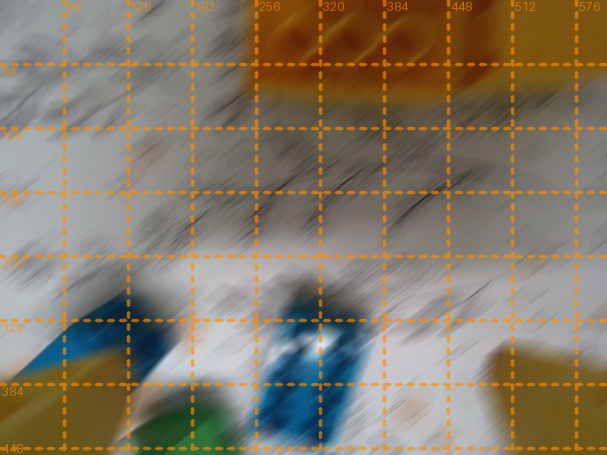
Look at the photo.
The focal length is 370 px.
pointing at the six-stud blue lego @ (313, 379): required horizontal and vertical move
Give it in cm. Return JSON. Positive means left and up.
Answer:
{"left_cm": -0.2, "up_cm": -3.6}
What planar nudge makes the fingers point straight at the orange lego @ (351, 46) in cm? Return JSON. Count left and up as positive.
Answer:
{"left_cm": -1.4, "up_cm": 7.4}
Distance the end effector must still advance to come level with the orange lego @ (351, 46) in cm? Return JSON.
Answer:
{"result_cm": 6.1}
